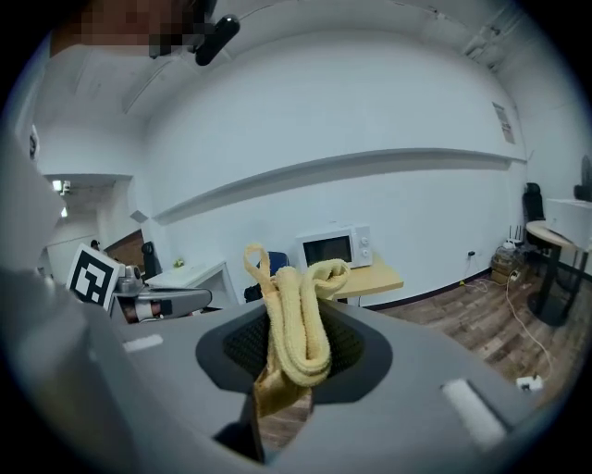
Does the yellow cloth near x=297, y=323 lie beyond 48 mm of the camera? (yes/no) Yes
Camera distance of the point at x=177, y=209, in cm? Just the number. 149.6
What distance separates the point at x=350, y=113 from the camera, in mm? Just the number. 844
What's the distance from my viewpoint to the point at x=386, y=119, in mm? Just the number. 798
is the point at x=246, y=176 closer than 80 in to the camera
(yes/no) Yes
